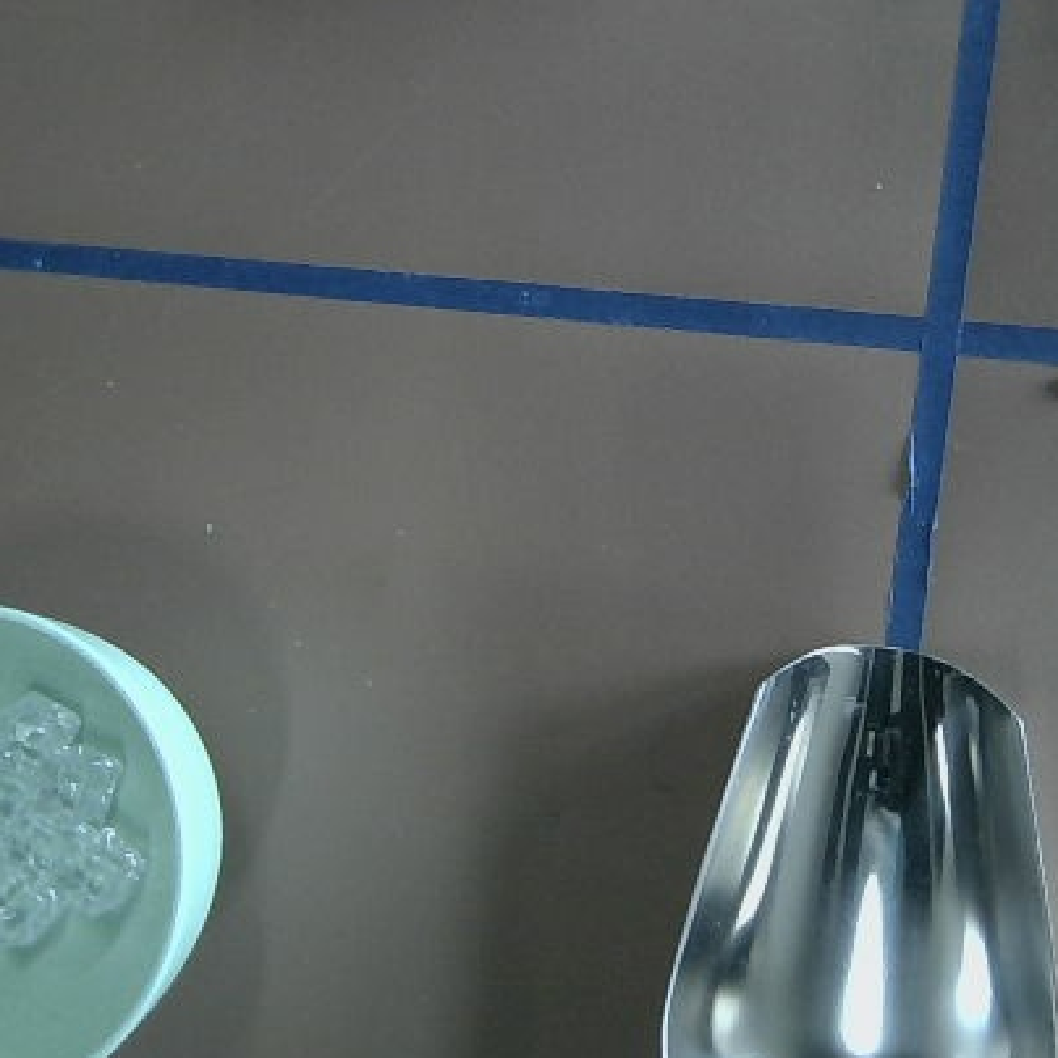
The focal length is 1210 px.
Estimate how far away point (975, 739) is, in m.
0.32
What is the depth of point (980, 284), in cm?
33.8
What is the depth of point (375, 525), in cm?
36.6
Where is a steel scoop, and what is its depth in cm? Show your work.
Pixel: (860, 1001)
Edge pixels: (695, 899), (1043, 899)
Apparent size = 1043 - 695 = 348 px
Physical size ~ 8.9 cm
Depth = focal length * physical size / apparent size = 1210 * 8.9 / 348 = 30.9 cm
